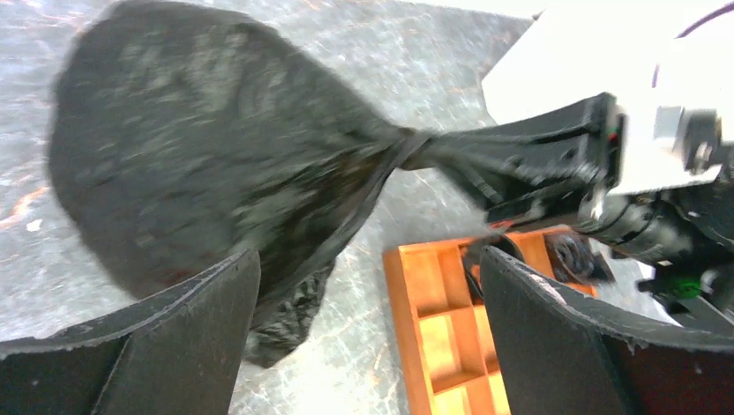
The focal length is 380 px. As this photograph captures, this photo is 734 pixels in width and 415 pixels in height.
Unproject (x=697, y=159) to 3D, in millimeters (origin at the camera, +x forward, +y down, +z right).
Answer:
(177, -23, 157)

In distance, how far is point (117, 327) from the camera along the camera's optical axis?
0.251ft

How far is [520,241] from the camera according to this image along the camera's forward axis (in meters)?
0.575

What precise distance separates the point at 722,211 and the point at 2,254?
54.7 centimetres

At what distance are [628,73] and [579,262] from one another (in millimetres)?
274

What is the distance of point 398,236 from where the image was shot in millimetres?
522

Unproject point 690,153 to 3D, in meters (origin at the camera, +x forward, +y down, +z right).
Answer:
(0.177, -0.026, 0.154)

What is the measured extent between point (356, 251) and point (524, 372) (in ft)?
1.274

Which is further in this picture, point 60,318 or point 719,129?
point 60,318

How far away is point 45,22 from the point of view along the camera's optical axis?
0.406 m

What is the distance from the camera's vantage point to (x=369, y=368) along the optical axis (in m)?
0.452

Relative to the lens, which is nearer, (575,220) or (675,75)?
(675,75)

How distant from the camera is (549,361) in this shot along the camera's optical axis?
3.55 inches

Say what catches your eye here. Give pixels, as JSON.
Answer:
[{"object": "bag", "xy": [205, 154]}]

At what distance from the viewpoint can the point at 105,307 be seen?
1.176 feet

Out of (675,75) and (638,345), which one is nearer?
(638,345)

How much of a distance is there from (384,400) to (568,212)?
32.7 cm

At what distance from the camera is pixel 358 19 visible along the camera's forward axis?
60.5cm
